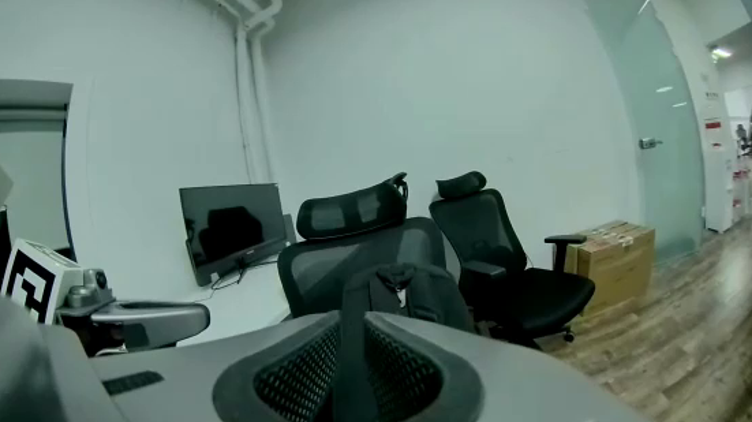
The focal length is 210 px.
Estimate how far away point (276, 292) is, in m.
0.731
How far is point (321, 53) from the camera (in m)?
1.588
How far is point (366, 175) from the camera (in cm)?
154.2
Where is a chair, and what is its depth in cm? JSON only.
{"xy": [348, 216], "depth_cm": 71.9}
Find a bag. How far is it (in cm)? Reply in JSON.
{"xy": [416, 292], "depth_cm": 48.4}
